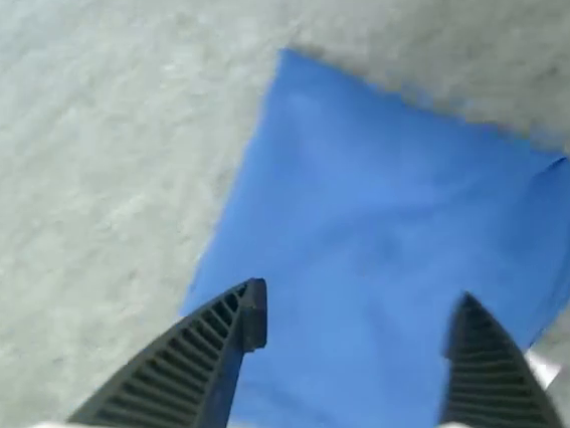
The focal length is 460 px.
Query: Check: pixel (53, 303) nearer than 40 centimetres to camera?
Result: Yes.
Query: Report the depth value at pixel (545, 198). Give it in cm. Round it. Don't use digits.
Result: Twenty centimetres.
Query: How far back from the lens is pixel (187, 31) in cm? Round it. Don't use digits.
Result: Twenty-four centimetres.
